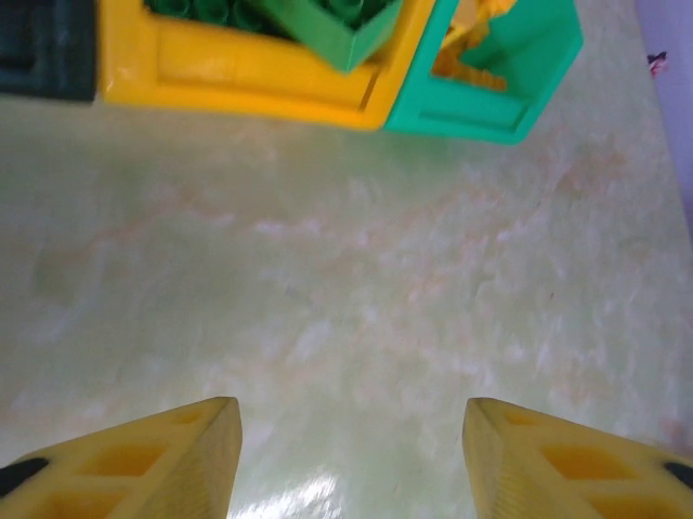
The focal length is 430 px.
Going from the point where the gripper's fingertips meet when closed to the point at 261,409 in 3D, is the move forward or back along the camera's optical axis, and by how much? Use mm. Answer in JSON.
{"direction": "forward", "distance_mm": 84}

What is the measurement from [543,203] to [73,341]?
0.324 metres

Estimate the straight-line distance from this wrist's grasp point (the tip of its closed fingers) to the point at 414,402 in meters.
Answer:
0.144

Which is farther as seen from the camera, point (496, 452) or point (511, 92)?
point (511, 92)

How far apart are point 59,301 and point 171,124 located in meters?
0.082

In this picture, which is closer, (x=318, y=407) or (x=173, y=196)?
(x=173, y=196)

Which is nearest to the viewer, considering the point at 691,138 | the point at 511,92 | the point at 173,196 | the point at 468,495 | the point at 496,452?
the point at 496,452

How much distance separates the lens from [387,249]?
23.4 centimetres

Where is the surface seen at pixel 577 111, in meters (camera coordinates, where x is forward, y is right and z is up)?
(0.403, 0.221, 0.141)

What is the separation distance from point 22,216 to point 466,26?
207 mm

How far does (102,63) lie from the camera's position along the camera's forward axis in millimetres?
128

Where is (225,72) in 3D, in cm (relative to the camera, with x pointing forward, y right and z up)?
(15.1, -4.3, 6.7)

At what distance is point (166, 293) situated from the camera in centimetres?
16.5

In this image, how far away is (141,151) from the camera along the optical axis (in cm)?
16.8

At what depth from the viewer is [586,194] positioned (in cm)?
38.4

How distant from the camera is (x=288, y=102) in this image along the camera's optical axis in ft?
0.560

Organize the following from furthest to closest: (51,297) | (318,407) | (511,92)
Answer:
(511,92) > (318,407) > (51,297)

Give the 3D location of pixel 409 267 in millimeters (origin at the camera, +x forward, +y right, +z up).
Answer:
(242, 36, -5)

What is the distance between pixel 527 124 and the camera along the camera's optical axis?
0.267 m

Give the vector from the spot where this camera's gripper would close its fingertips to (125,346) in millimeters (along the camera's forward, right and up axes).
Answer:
(59, -82, -2)

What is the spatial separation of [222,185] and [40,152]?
0.215 feet

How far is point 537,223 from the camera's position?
0.327 m

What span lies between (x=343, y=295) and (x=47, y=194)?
0.423ft

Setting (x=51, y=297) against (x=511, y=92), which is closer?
(x=51, y=297)

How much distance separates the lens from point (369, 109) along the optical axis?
0.193 meters

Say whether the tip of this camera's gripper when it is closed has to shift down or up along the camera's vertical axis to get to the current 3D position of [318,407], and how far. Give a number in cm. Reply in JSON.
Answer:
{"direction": "down", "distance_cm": 3.8}

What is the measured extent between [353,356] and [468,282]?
3.93 inches
